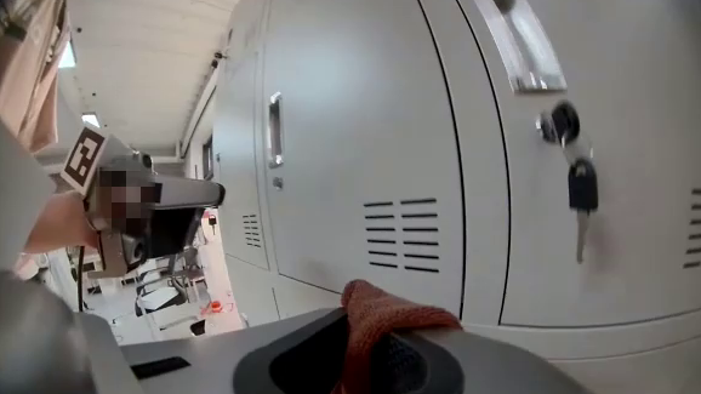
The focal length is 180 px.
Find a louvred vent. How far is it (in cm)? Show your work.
Position in the image: (402, 232)
Opposite edges: (366, 240), (438, 235)
Size in the image = sqrt((438 - 366)^2 + (240 - 235)^2) = 72 px
True size: about 6.4 cm
Depth = focal length * true size / size in the image = 180 * 6.4 / 72 = 16.0 cm
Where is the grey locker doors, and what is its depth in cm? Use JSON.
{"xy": [355, 124], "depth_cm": 16.2}
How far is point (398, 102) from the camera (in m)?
0.14
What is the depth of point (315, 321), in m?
0.09
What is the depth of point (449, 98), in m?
0.11
